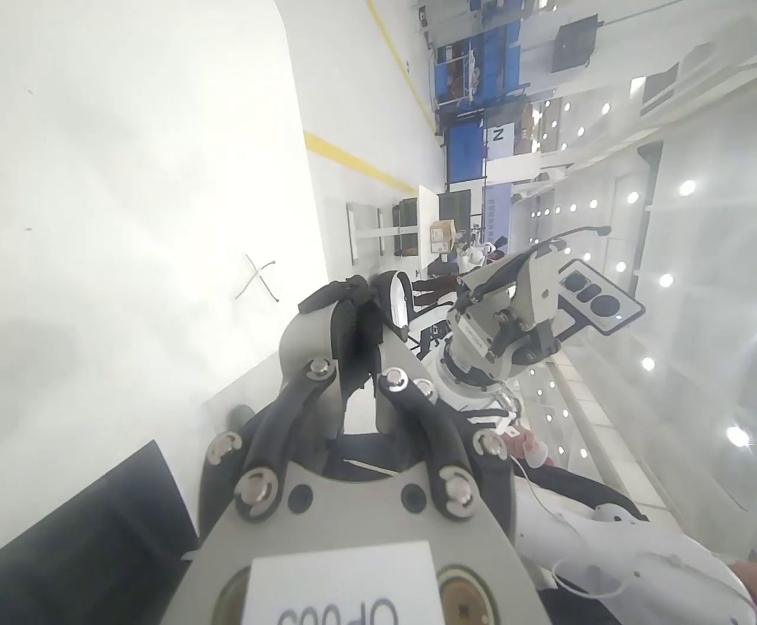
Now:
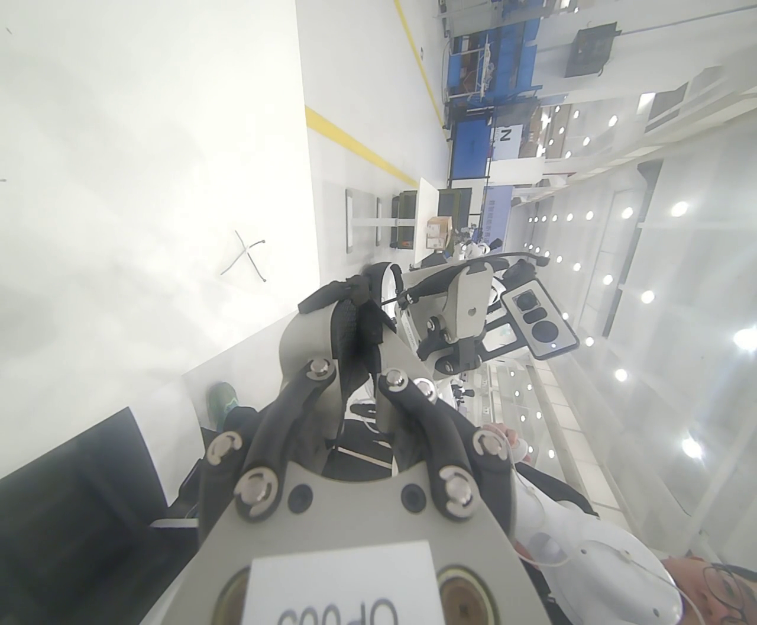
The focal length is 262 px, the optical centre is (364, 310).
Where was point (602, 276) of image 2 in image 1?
[615, 263]
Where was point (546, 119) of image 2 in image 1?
[537, 115]
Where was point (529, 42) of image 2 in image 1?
[512, 44]
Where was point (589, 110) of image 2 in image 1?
[580, 101]
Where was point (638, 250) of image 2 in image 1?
[649, 234]
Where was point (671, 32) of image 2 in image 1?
[654, 17]
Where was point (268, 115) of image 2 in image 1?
[269, 139]
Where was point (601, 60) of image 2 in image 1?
[586, 51]
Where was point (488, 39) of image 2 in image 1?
[471, 46]
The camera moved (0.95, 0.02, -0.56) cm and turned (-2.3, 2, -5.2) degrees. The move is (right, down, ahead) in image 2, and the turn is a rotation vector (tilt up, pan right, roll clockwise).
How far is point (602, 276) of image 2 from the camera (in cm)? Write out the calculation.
In image 1: (615, 263)
Lens distortion: small
With the camera's turn undone = (615, 263) rotated by (2.3, -2, 5.2) degrees = (603, 276)
Parallax in x = 603 - 602 = 1 px, too small to triangulate
Depth ≈ 514.1 cm
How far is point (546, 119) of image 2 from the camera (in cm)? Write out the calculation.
In image 1: (537, 115)
Lens distortion: small
With the camera's turn undone = (537, 115) rotated by (2.3, -2, 5.2) degrees = (546, 119)
Parallax in x = 546 - 546 = 0 px, too small to triangulate
Depth ≈ 521.0 cm
